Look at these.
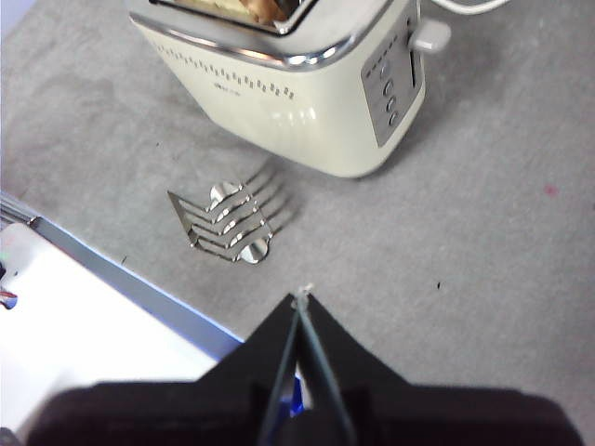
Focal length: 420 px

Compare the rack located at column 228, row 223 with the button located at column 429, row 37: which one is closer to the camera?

the button

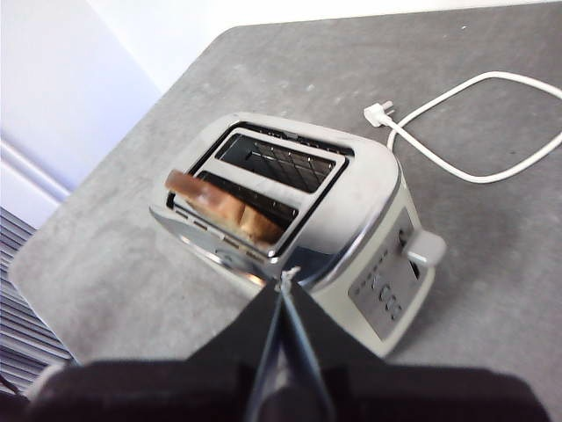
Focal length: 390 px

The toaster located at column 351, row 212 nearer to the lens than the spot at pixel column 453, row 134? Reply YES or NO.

YES

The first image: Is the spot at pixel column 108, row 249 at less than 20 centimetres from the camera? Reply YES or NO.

NO

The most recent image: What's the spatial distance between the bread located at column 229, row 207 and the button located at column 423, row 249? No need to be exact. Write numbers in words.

fifteen centimetres

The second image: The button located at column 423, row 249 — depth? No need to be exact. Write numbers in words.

twenty-nine centimetres

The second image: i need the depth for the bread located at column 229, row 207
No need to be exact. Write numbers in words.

thirty centimetres

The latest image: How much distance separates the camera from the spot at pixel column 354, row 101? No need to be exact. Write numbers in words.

sixty-four centimetres

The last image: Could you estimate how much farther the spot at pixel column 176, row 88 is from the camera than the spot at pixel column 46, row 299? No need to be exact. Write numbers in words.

twenty-seven centimetres

